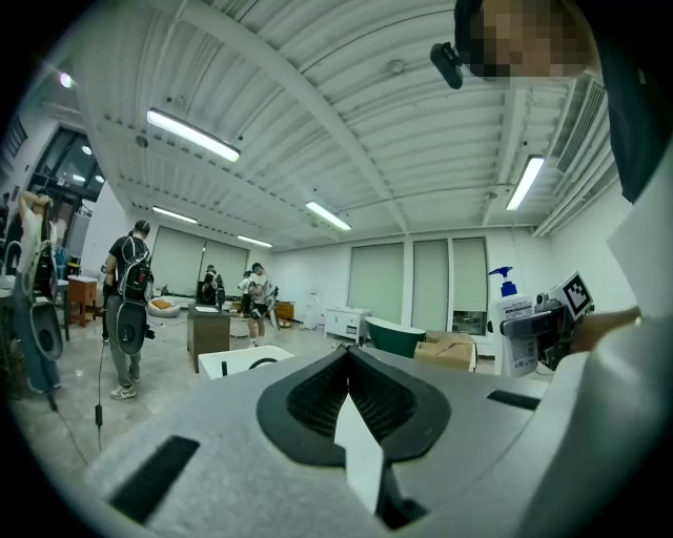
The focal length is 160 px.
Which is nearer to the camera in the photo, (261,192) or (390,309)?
(261,192)

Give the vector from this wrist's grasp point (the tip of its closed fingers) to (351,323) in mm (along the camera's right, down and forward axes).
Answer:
(244, 1188, 3457)

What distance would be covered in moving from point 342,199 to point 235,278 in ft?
16.482

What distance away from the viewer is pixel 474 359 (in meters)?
1.475

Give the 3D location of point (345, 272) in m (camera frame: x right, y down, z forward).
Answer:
(0.130, 0.086, 4.486)

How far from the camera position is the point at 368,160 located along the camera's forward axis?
1.786 metres

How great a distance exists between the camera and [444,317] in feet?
10.134

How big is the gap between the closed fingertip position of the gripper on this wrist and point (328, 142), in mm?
2169

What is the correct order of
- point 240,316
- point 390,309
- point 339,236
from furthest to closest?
point 339,236 > point 390,309 > point 240,316

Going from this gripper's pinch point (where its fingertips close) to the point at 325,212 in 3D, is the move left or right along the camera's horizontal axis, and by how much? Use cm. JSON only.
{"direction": "left", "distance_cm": 27.7}

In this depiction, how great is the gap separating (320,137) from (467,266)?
11.930 feet

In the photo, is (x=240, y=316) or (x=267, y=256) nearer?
(x=240, y=316)

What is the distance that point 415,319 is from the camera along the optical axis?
11.218ft

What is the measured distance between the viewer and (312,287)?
16.374 feet

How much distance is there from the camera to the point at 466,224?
2.783 m

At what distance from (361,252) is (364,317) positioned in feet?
5.821

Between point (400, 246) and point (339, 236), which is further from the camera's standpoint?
point (339, 236)

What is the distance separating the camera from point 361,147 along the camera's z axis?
5.309 ft

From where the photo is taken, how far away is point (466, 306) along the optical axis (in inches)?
112.05

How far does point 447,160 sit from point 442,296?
274.5 cm

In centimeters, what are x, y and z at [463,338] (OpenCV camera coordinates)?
(168.2, 95.6, 177.1)

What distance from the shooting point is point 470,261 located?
292.4 cm

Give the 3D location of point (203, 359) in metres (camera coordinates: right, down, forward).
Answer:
(-1.027, 0.677, 0.874)

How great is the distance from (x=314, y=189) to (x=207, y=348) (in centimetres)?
286.2

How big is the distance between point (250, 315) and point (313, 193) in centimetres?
242.0

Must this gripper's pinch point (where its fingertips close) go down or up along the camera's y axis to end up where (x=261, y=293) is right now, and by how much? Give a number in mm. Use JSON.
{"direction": "down", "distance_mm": 360}

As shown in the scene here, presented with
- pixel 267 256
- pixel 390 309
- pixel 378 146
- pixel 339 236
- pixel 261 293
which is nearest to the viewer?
pixel 378 146
